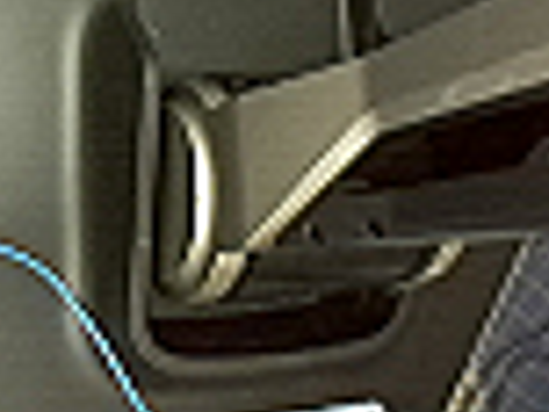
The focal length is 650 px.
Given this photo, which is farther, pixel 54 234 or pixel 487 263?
pixel 487 263

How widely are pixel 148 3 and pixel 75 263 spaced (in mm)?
185

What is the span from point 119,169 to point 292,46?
0.623ft

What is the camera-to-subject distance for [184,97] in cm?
36.1

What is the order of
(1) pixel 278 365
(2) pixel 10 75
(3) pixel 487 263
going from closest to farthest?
(2) pixel 10 75 < (1) pixel 278 365 < (3) pixel 487 263

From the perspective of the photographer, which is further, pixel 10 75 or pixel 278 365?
pixel 278 365

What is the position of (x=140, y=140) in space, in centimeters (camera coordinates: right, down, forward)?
(-7.4, -3.6, 35.4)

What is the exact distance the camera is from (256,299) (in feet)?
1.547

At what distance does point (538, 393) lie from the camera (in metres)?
1.178

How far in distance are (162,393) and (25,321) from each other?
10.3cm

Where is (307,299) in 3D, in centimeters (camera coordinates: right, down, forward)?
(2.3, 7.1, 50.0)

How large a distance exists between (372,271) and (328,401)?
0.135m

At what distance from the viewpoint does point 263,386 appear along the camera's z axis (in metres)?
0.451

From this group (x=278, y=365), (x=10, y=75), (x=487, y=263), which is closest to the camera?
(x=10, y=75)

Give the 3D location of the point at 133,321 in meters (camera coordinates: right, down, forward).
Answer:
(-0.081, 0.067, 0.366)

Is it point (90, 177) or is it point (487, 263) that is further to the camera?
point (487, 263)

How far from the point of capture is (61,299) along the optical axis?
1.209 feet

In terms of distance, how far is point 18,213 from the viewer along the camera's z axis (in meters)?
0.353

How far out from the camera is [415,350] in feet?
1.718

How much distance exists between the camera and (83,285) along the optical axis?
1.226ft

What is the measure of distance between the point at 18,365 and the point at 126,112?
6.35 inches

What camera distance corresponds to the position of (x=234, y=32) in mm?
467

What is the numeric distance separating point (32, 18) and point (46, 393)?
0.223 m
